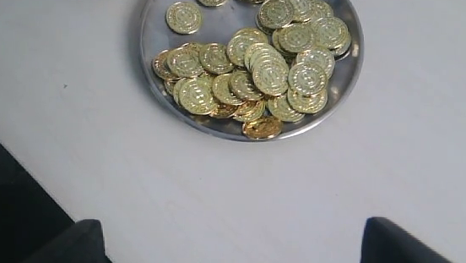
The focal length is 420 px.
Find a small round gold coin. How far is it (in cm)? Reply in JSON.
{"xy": [266, 128], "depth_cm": 35.7}
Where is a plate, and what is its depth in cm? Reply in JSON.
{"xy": [223, 20], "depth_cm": 41.1}
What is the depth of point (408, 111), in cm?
38.3
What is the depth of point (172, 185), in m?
0.346
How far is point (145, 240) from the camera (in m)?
0.329
